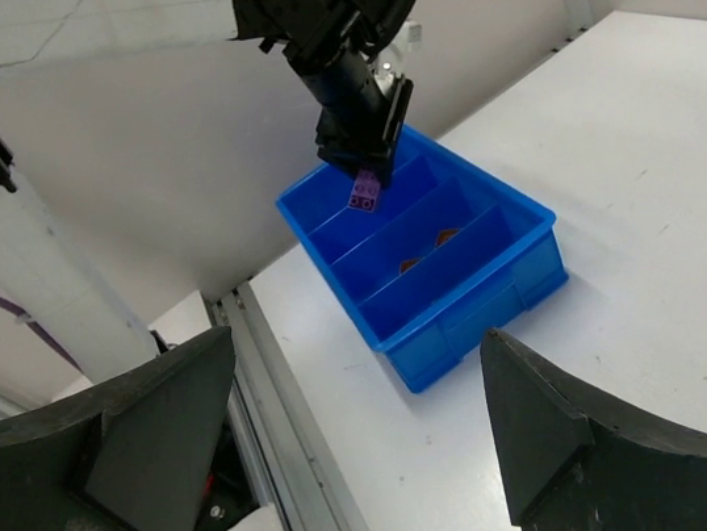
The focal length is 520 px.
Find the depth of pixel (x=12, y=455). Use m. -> Pixel (x=12, y=455) is at a depth of 0.062 m.
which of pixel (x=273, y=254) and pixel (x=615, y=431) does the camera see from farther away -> Depth comparison of pixel (x=273, y=254) and pixel (x=615, y=431): the farther is pixel (x=273, y=254).
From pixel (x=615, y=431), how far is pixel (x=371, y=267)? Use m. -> The 3D distance between pixel (x=615, y=431) and pixel (x=371, y=267) comes to 0.528 m.
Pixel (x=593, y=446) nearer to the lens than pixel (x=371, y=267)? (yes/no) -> Yes
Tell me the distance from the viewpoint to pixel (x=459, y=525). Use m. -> From the viewpoint of this photo, pixel (x=459, y=525) is 0.388 m away.
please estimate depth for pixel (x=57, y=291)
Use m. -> By my estimate, pixel (x=57, y=291) is 0.385 m from the camera.
